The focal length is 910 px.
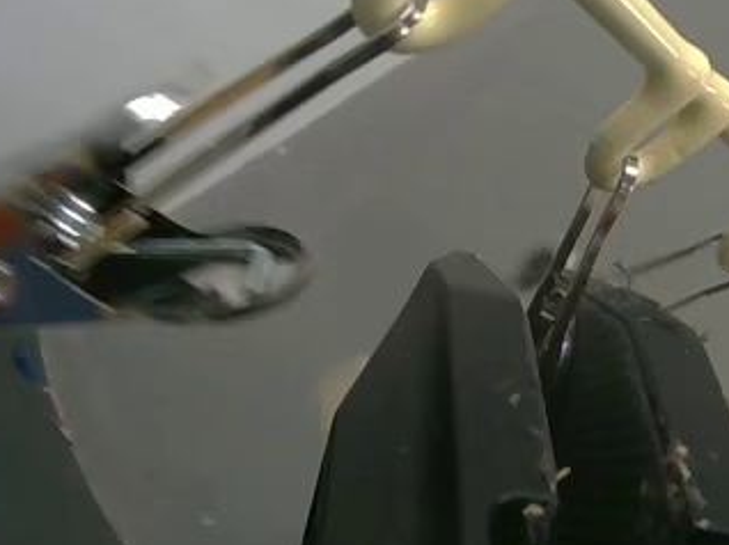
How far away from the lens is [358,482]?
7.1 cm

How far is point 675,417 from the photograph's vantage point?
7.1 cm

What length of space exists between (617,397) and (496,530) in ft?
0.06

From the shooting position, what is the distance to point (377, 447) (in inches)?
2.84

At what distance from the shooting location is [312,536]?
0.238 feet

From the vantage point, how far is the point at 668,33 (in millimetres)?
116

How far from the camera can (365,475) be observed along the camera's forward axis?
71 millimetres

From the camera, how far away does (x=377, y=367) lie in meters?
0.08

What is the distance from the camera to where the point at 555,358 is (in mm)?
86

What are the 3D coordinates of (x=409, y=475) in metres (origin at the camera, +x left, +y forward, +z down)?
(-0.003, 0.068, 0.015)

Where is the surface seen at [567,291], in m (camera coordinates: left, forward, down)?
(-0.021, 0.093, 0.002)

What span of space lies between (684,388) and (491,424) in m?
0.02

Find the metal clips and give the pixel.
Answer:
(583, 237)
